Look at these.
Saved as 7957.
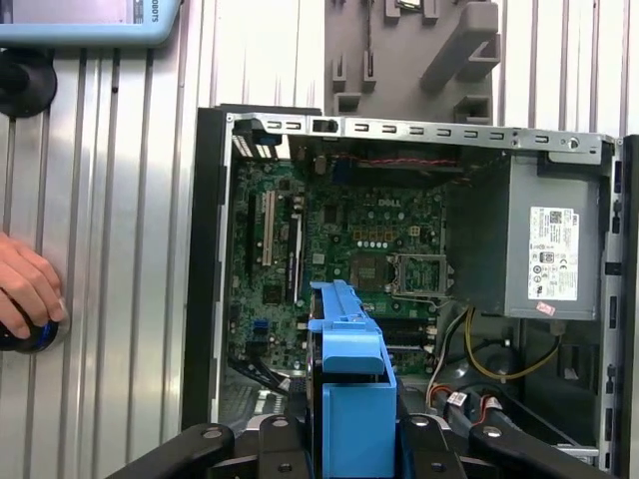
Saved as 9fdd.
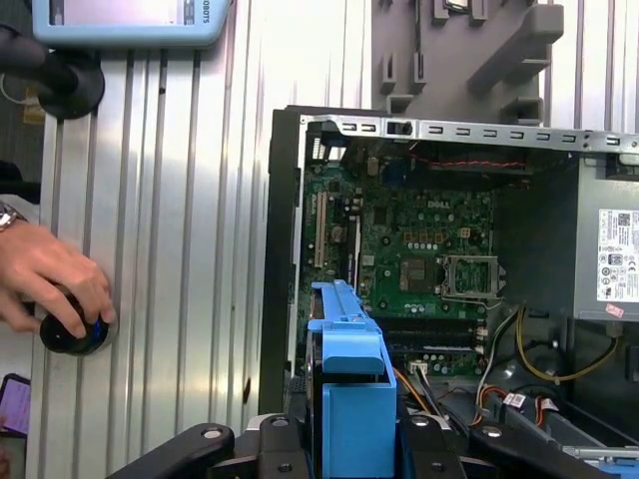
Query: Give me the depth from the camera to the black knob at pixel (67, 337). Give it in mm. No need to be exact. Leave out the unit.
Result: 416
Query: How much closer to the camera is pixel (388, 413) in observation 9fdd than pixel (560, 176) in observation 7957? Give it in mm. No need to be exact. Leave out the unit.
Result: 219
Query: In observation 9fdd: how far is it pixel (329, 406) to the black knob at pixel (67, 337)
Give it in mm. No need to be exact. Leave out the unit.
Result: 409
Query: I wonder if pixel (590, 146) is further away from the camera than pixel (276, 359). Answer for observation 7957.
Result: no
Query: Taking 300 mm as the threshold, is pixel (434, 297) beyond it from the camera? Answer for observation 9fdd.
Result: yes
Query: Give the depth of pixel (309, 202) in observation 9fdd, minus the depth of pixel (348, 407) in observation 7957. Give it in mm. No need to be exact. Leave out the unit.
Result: 349
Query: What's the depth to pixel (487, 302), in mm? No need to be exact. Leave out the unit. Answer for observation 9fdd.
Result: 474
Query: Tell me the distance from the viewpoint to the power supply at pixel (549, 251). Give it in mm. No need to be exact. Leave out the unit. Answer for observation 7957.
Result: 330
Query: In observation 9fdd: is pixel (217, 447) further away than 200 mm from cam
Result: no
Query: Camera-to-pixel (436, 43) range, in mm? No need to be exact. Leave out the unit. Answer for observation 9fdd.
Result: 483
